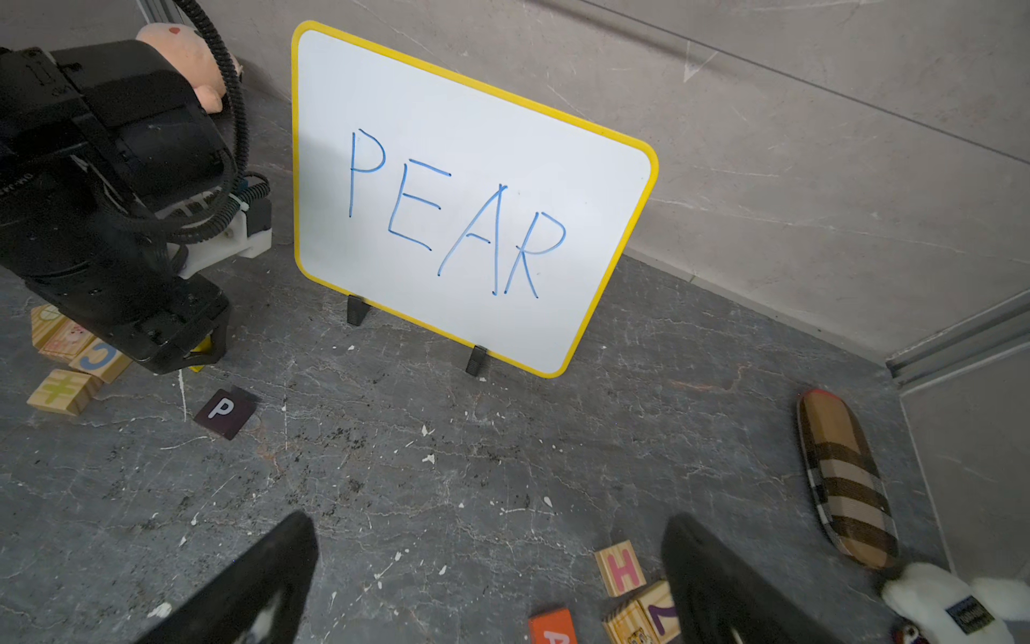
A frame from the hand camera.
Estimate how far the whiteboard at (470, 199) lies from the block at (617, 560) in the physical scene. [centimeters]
30.3
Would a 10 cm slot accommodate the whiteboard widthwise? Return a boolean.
False
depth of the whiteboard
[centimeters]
30.5
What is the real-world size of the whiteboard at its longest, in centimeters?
29.6
